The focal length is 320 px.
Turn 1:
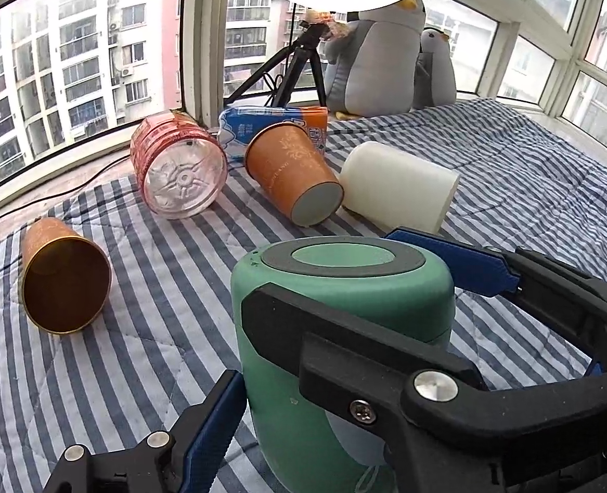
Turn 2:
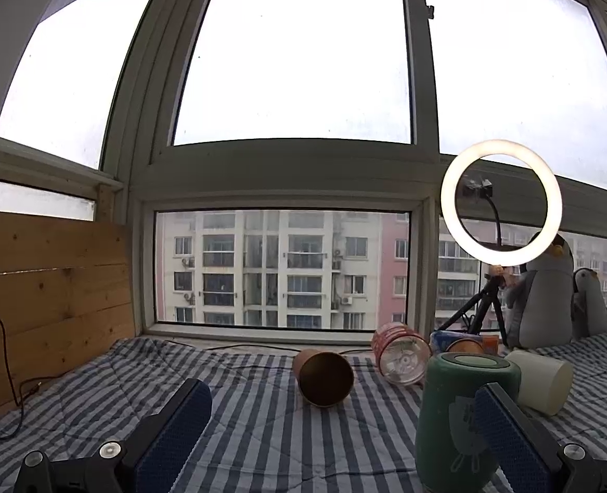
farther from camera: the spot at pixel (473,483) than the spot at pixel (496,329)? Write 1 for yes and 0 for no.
0
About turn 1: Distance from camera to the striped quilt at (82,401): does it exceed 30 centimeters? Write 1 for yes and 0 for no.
0
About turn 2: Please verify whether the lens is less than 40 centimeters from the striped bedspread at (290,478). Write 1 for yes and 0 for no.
1
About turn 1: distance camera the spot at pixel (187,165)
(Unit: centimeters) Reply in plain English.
The spot at pixel (187,165) sits about 26.6 centimeters away.
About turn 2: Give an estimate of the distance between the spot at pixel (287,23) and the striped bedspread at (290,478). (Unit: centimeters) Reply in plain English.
I'd say 96.4 centimeters.
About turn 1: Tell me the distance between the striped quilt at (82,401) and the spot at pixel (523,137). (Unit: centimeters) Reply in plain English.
It comes to 80.9 centimeters.
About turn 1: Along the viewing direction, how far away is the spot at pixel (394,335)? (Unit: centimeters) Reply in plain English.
About 5.8 centimeters from the camera.
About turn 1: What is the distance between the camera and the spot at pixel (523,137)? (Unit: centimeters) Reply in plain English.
I'd say 54.9 centimeters.
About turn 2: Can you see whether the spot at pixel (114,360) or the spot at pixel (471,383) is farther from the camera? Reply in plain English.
Looks like the spot at pixel (114,360).
